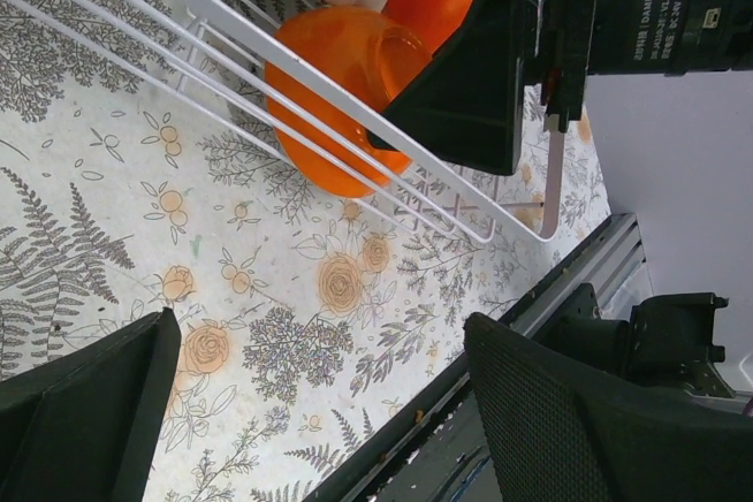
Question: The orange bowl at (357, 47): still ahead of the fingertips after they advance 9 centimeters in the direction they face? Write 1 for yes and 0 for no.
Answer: 1

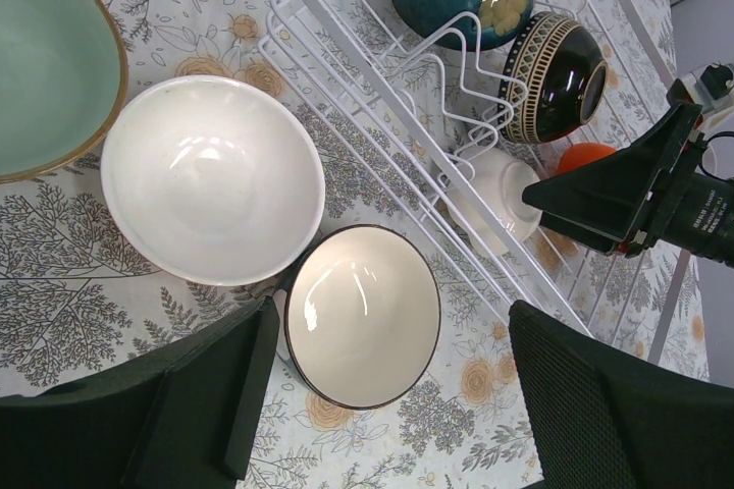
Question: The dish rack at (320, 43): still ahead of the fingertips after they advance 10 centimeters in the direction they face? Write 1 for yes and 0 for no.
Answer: 1

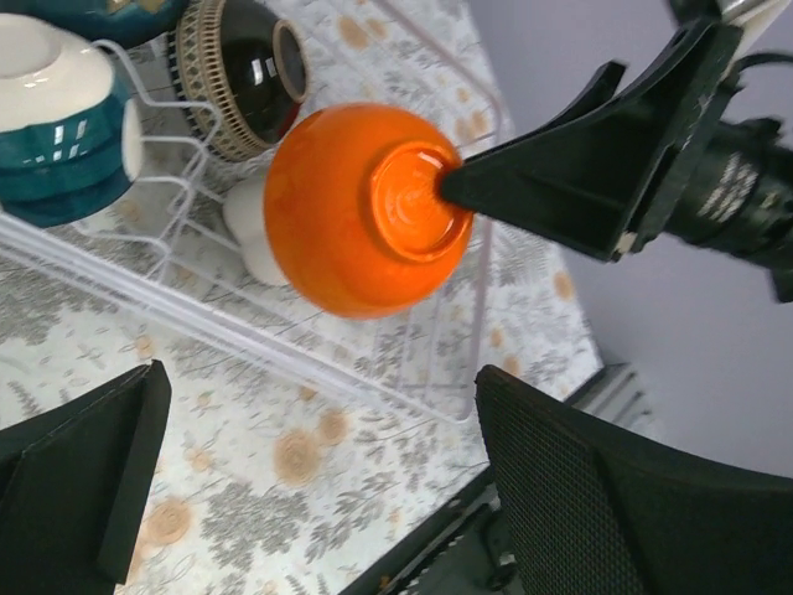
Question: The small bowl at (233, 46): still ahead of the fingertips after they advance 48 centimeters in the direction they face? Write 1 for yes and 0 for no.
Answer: 0

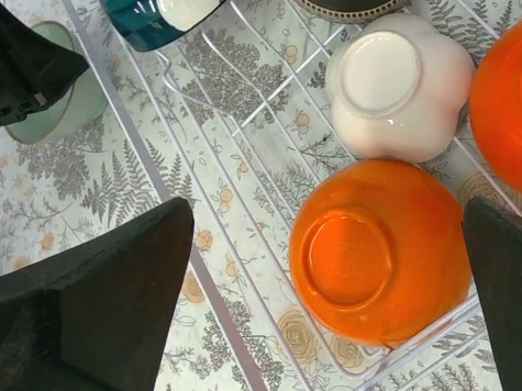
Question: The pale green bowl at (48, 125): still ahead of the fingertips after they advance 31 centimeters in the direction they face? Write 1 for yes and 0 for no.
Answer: 0

